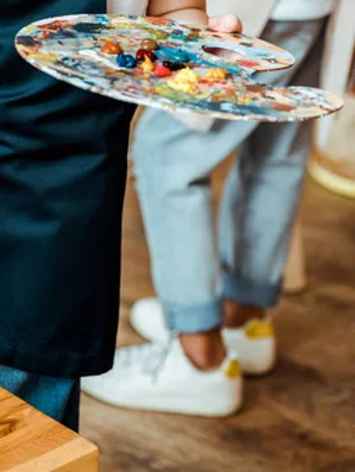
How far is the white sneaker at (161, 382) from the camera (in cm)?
331.4
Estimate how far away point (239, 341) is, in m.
3.455
